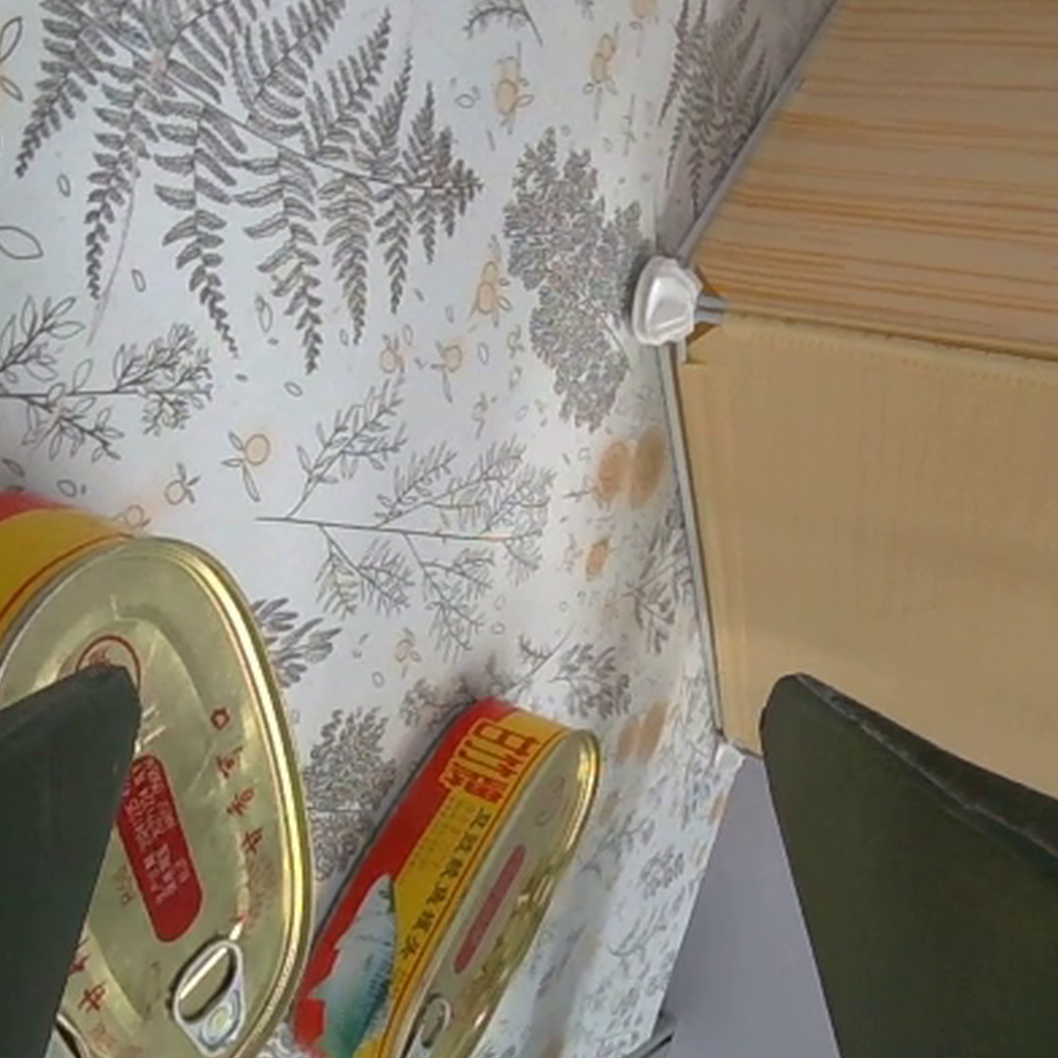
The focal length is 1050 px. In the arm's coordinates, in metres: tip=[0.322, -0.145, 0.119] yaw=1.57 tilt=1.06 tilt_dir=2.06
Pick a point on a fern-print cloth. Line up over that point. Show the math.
Fern-print cloth: at (214, 222)
Going straight down, the gripper lands at: (110, 572)
Error right in the picture: about 0.071 m
Error up in the picture: about 0.047 m
Picture right, in the arm's axes = (cos(yaw), sin(yaw)) = (cos(1.57), sin(1.57)) = (0.001, 1.000)
Picture up, in the arm's axes = (-sin(yaw), cos(yaw)) = (-1.000, 0.001)
Move = error right * picture right + error up * picture up = 0.071 * (0.001, 1.000) + 0.047 * (-1.000, 0.001) = (-0.047, 0.071) m
Target = tip + move = (0.322, -0.145) + (-0.047, 0.071) = (0.275, -0.074) m
Length of the move = sqrt((-0.047)^2 + 0.071^2) = 0.085 m
Lined up before the move (within 0.02 m)? 0.085 >= 0.02, so no
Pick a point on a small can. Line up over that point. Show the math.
Small can: at (435, 921)
Going straight down, the gripper lands at: (110, 572)
Error right in the picture: about 0.103 m
Error up in the picture: about -0.170 m
Picture right, in the arm's axes = (cos(yaw), sin(yaw)) = (cos(1.57), sin(1.57)) = (0.001, 1.000)
Picture up, in the arm's axes = (-sin(yaw), cos(yaw)) = (-1.000, 0.001)
Move = error right * picture right + error up * picture up = 0.103 * (0.001, 1.000) + (-0.170) * (-1.000, 0.001) = (0.170, 0.103) m
Target = tip + move = (0.322, -0.145) + (0.170, 0.103) = (0.492, -0.042) m
Length of the move = sqrt(0.170^2 + 0.103^2) = 0.199 m
Lined up before the move (within 0.02 m)? 0.199 >= 0.02, so no
